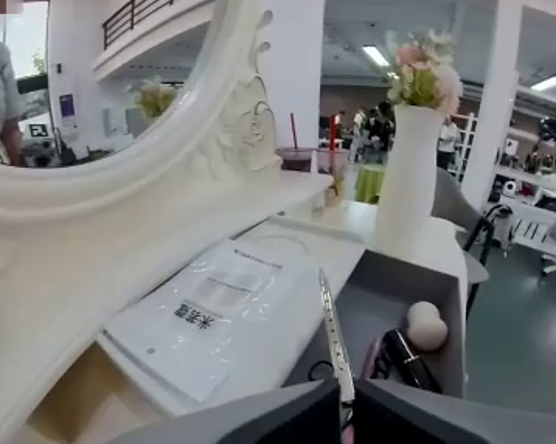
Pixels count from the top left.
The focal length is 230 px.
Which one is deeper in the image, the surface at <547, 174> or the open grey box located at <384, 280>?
surface at <547, 174>
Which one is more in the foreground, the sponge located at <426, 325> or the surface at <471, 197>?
sponge located at <426, 325>
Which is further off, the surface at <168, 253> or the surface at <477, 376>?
surface at <477, 376>
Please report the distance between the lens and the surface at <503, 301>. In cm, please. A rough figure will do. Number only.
107
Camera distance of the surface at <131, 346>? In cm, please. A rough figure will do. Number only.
15
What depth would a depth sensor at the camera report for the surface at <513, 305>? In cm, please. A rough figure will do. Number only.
103
